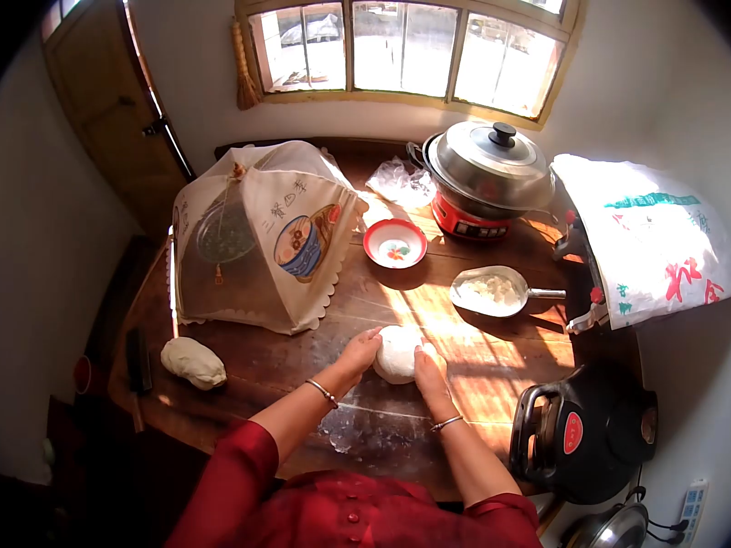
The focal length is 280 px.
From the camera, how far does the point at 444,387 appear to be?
0.445 metres

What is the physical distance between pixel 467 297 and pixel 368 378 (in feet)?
0.989

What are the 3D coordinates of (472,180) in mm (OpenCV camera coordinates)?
(255, -228, 618)

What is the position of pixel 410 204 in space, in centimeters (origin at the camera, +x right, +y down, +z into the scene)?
(12.8, -20.0, 78.6)

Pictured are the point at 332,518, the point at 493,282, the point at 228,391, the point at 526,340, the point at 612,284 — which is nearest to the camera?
the point at 332,518

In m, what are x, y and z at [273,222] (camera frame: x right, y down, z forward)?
(-0.194, -0.110, 0.562)

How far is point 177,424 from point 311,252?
520 mm

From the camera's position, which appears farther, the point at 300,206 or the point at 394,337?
the point at 300,206

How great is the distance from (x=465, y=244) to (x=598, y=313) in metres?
0.392

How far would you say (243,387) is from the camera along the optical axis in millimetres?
533

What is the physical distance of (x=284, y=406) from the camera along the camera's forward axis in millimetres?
334

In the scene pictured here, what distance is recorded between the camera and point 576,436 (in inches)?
13.67

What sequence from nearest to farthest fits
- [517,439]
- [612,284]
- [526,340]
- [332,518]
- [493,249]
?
[332,518] → [612,284] → [517,439] → [526,340] → [493,249]

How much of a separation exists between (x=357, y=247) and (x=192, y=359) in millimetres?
487

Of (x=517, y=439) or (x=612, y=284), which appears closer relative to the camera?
(x=612, y=284)

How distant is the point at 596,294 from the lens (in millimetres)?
439

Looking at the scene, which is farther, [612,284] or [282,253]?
[282,253]

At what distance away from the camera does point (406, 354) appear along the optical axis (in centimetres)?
51.9

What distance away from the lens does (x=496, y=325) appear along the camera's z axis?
604mm

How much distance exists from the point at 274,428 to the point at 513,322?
22.47 inches

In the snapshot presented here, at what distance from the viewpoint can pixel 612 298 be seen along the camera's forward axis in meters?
0.341

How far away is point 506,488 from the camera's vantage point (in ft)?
0.893

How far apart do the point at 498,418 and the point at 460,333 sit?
21.4 centimetres
